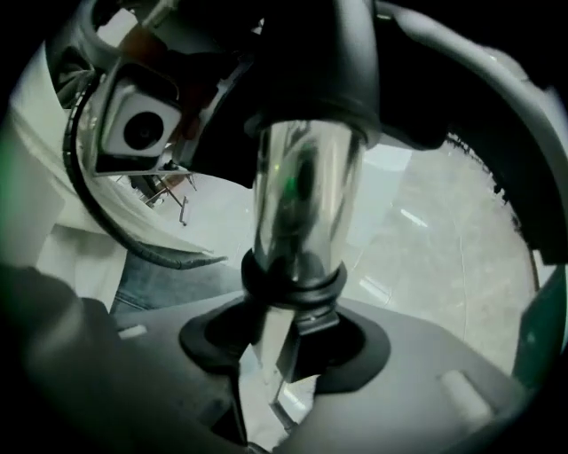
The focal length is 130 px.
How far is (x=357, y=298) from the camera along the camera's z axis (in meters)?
0.634

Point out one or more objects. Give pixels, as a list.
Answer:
- chrome wand (302, 186)
- black socket (311, 62)
